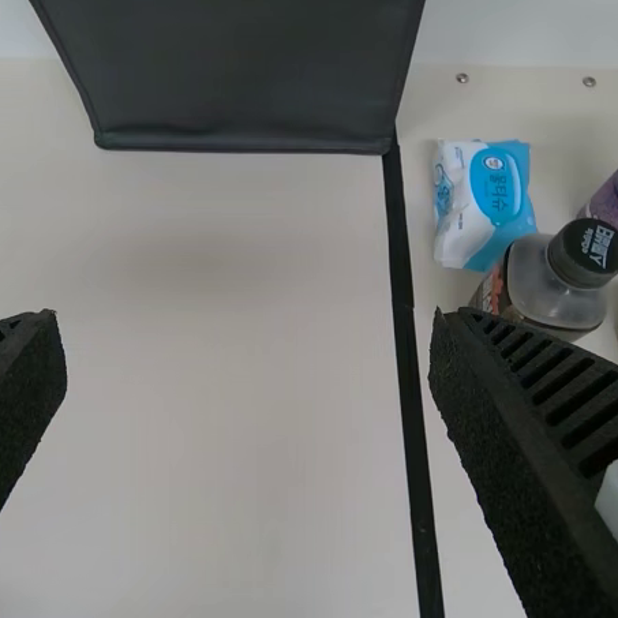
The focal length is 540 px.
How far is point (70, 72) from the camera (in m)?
0.472
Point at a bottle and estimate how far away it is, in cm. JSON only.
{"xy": [547, 283], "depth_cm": 33.5}
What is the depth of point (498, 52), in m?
0.595
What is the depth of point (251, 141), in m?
0.536
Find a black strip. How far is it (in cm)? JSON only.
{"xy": [396, 208], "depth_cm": 51.9}
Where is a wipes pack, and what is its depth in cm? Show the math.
Location: (483, 208)
Opposite edges: (435, 206), (531, 206)
Size in pixels = 531 - 435 = 96 px
Actual size ≈ 8.3 cm
Distance = focal length * actual size / size in pixels = 540 * 8.3 / 96 = 46.7 cm
